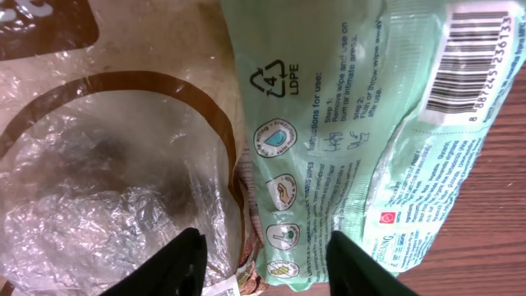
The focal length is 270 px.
> Which lateral direction increases the gripper's distance from the barcode located at (459, 94)?
Left.
> Seen from the wrist camera, is moving the barcode located at (459, 94) toward the green packet located at (376, 77) a move to the right or to the left?
Left.
